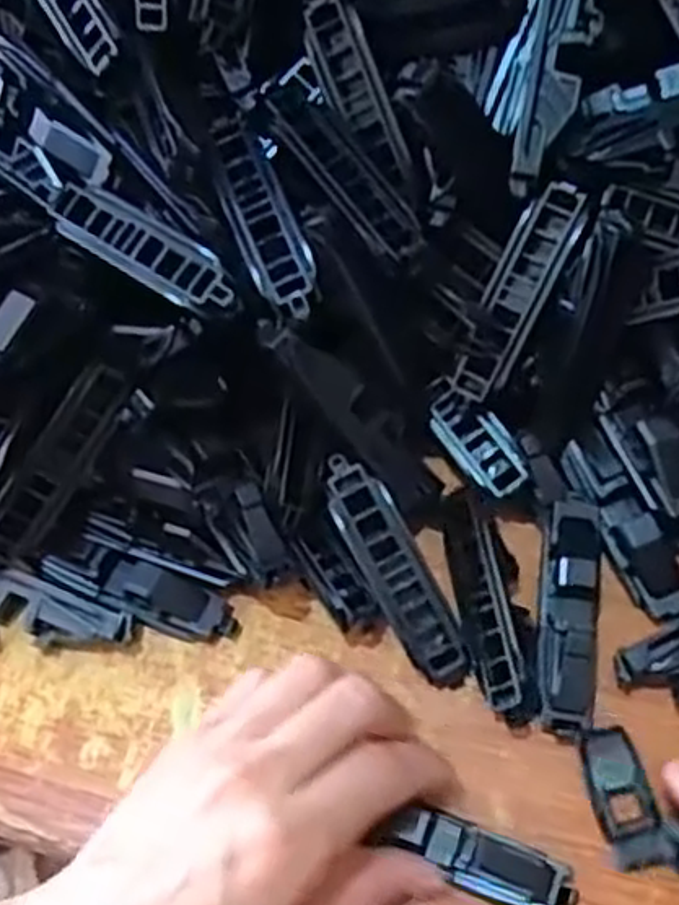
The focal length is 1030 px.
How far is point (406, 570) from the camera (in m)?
0.342
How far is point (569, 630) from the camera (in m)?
0.332
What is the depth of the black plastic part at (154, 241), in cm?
33.7
